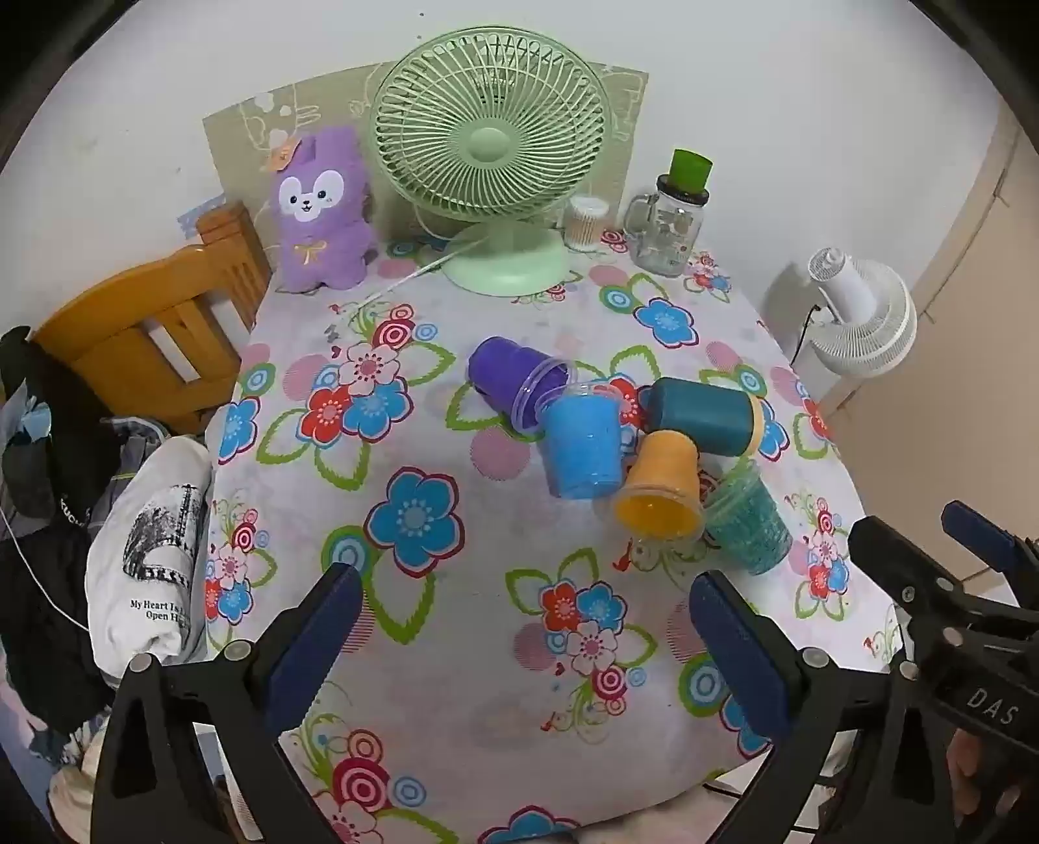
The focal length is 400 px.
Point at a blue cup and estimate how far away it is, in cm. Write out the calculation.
Location: (578, 417)
Opposite edges: (545, 441), (621, 440)
Span in pixels = √((621 − 545)² + (441 − 440)²) = 76 px
Real span ≈ 6.1 cm
Depth = focal length × real span ÷ span in pixels = 400 × 6.1 ÷ 76 = 32.1 cm
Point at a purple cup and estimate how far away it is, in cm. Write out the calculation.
Location: (510, 373)
Opposite edges: (493, 408), (532, 348)
Span in pixels = √((532 − 493)² + (408 − 348)²) = 72 px
Real span ≈ 6.3 cm
Depth = focal length × real span ÷ span in pixels = 400 × 6.3 ÷ 72 = 35.0 cm
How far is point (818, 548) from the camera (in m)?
0.326
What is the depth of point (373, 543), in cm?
31.1
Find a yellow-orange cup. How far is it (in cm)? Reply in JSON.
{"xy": [669, 461], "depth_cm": 29.6}
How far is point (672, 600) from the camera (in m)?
0.302
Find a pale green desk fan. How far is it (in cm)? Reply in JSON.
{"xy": [488, 124], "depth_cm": 24.0}
